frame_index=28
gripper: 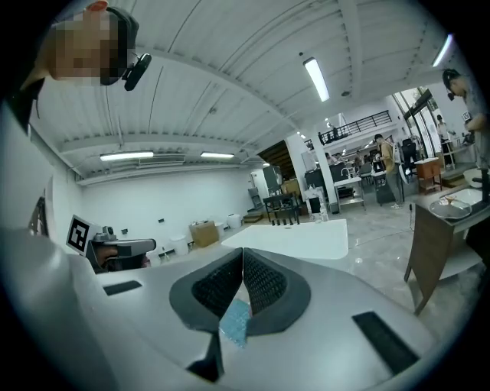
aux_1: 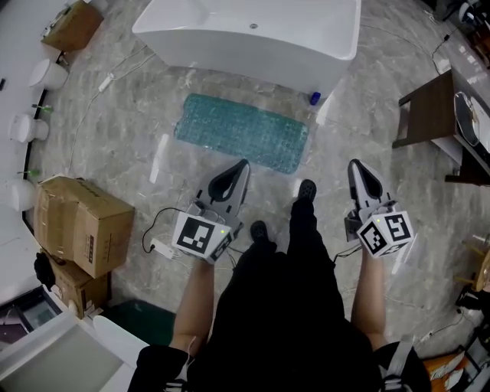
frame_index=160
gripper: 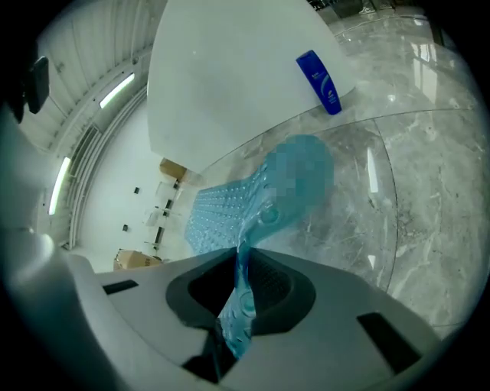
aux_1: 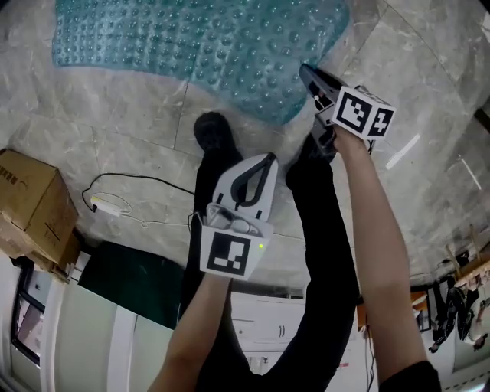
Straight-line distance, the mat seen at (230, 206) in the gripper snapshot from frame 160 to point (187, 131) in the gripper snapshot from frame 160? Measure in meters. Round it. 0.5 meters
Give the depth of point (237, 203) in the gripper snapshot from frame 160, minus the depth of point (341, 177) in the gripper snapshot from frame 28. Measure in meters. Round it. -2.1 meters
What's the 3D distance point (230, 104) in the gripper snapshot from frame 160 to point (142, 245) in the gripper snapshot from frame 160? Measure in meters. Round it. 3.9 meters
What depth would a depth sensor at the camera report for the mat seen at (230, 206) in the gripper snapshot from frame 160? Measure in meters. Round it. 0.5 meters
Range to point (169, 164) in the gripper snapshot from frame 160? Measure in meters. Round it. 2.5 meters
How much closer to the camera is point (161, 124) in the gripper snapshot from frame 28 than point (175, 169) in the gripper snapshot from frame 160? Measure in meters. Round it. 1.0 meters
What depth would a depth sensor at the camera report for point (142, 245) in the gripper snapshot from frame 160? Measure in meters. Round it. 2.4 meters
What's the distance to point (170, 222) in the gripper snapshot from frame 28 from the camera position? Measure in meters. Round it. 3.1 meters
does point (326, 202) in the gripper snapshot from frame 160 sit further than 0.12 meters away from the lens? yes
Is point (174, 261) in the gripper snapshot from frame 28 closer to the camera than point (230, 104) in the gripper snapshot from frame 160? no
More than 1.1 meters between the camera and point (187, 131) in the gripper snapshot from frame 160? no
